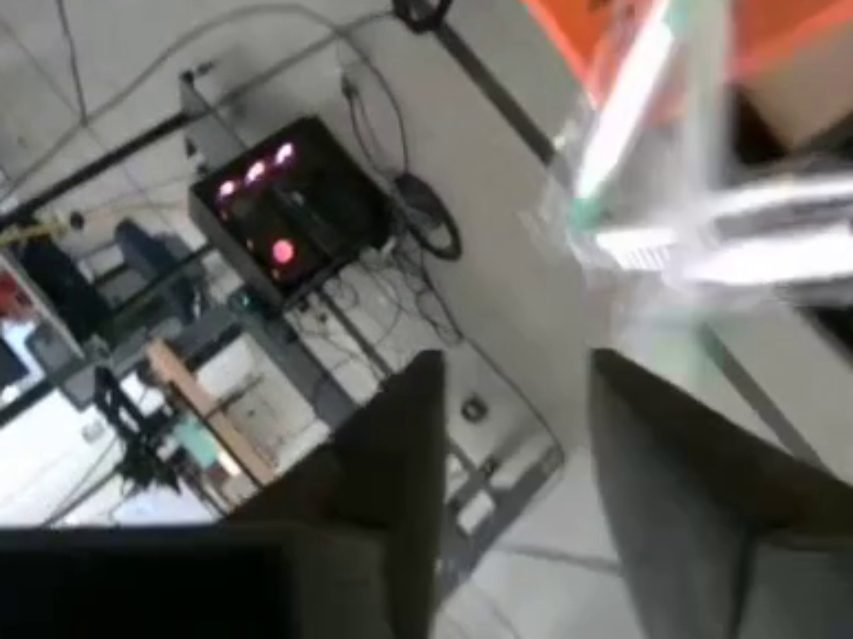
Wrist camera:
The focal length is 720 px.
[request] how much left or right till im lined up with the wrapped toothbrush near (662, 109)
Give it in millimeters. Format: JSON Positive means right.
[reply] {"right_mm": 38}
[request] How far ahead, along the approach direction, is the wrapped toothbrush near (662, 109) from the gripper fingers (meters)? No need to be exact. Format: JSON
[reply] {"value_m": 0.07}
